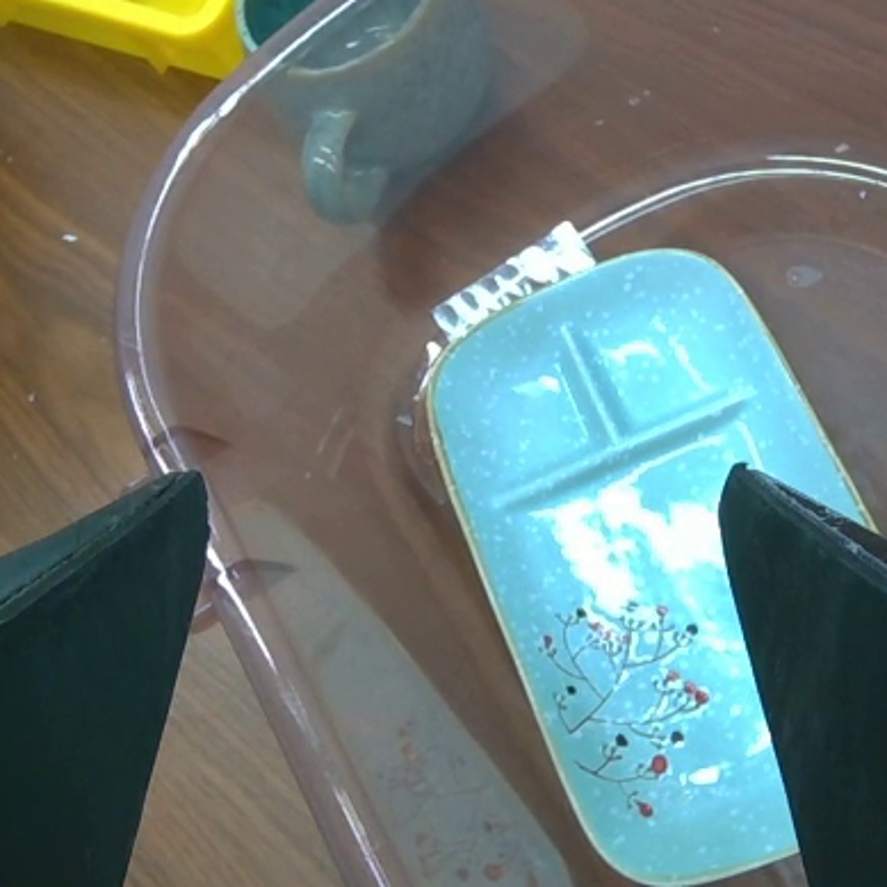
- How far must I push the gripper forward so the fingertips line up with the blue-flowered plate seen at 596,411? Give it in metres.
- 0.140 m
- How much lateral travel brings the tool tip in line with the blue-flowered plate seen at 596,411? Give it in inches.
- right: 2.0 in
